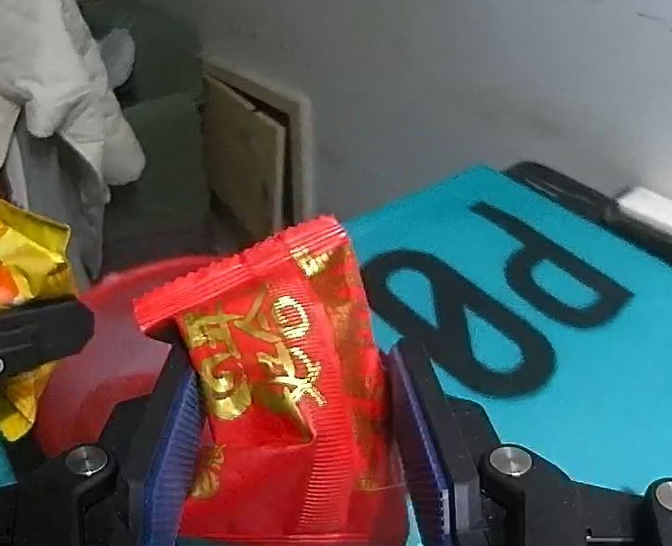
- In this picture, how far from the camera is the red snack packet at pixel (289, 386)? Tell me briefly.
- 0.101 m.
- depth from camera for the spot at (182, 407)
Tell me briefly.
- 0.092 m.
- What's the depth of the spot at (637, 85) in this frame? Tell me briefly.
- Roughly 0.486 m from the viewpoint.
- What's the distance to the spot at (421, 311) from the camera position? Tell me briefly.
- Roughly 0.411 m from the viewpoint.
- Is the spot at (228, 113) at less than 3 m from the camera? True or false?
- true
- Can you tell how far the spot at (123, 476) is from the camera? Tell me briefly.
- 0.071 m.
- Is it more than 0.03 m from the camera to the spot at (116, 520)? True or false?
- true
